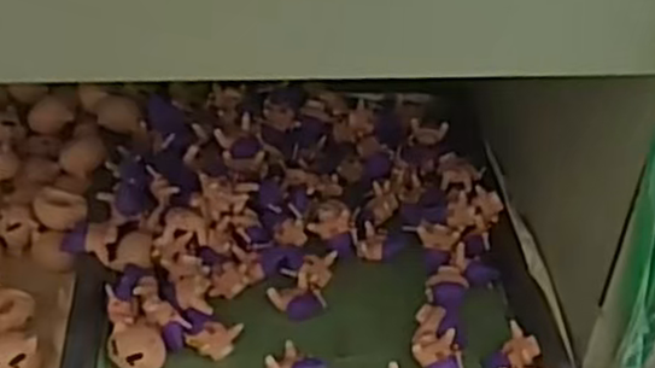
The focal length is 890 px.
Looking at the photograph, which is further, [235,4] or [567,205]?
[235,4]

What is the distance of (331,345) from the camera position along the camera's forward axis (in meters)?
0.500

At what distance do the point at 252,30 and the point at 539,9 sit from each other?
0.677ft

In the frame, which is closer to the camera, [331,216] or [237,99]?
[331,216]

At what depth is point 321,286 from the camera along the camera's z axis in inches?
20.77

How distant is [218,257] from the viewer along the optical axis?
1.751 ft

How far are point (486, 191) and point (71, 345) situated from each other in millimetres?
264

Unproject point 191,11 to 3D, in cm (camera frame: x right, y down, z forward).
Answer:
(-9.1, -11.7, 62.7)

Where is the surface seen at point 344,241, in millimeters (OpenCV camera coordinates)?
(11, 36, 554)

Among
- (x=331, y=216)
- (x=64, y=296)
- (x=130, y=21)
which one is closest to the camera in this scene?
(x=64, y=296)

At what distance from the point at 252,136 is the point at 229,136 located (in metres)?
0.014

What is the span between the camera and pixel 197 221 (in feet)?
1.757

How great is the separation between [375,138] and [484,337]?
0.580ft

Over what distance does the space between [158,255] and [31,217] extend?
81 mm

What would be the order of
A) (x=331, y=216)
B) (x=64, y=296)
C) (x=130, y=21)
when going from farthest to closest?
(x=130, y=21) > (x=331, y=216) > (x=64, y=296)

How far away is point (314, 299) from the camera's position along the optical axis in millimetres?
517

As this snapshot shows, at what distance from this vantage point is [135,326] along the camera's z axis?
0.481 m

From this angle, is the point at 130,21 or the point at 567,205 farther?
the point at 130,21

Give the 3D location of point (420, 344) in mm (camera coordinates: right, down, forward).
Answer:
(51, 88, 478)

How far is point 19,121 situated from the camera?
600mm

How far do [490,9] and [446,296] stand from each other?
0.788 feet

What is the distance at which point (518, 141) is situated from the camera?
61.0 cm

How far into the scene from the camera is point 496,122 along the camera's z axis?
635 mm
